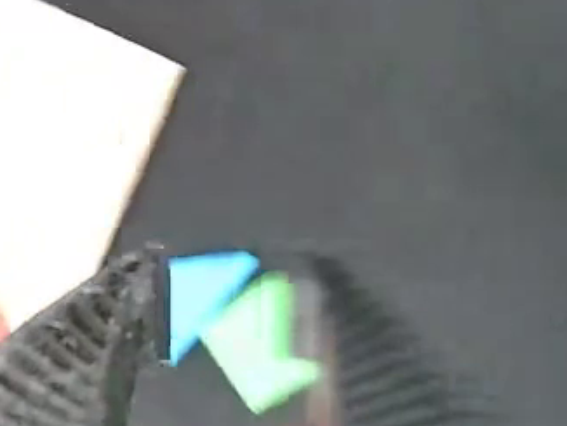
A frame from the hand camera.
Measured from the camera, the spot at pixel (282, 77) is 27 centimetres away.
The z-distance from the camera to the spot at pixel (400, 183) is 28 centimetres.
Measured from the camera, the spot at pixel (479, 166) is 28 centimetres away.
